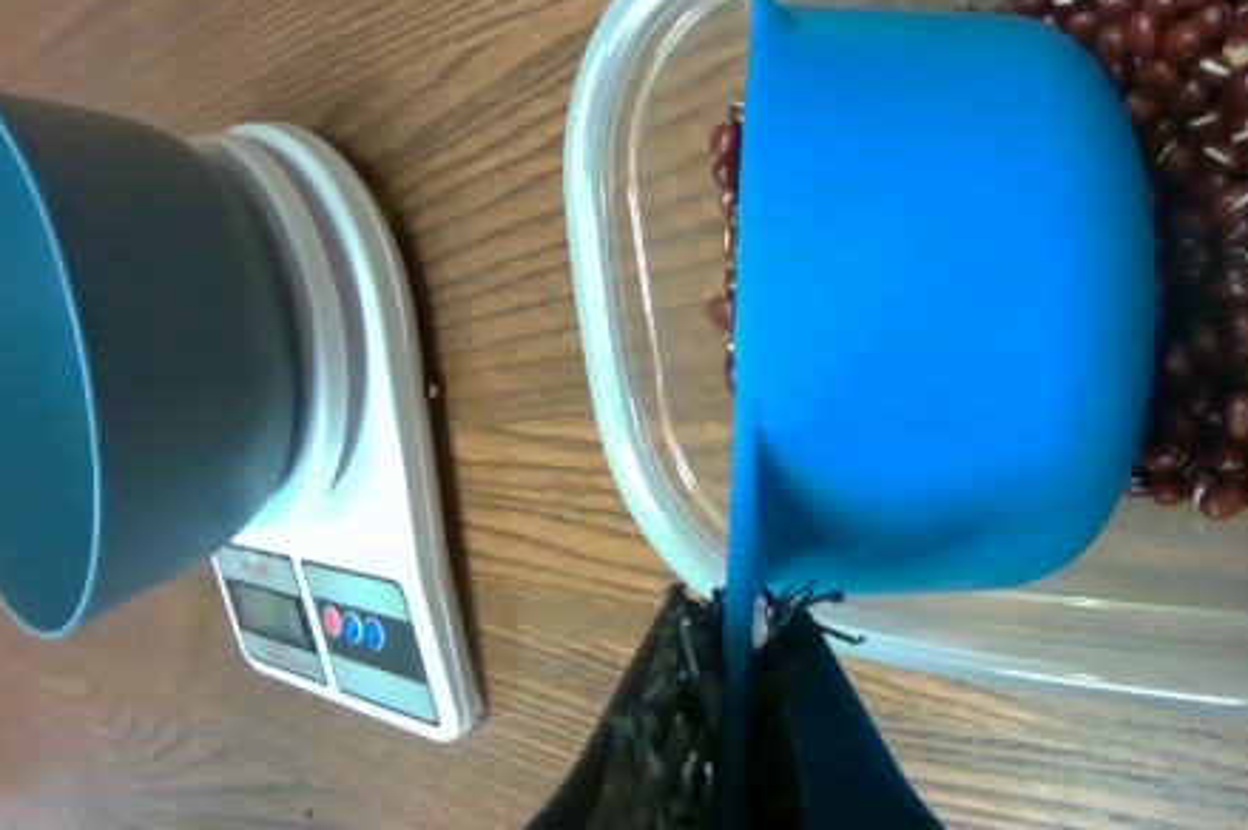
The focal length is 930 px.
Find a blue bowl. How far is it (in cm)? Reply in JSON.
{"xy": [100, 319], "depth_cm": 22.9}
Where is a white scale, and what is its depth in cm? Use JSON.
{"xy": [334, 575], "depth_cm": 33.1}
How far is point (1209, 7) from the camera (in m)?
0.133
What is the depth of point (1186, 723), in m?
0.182
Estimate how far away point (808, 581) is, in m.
0.106
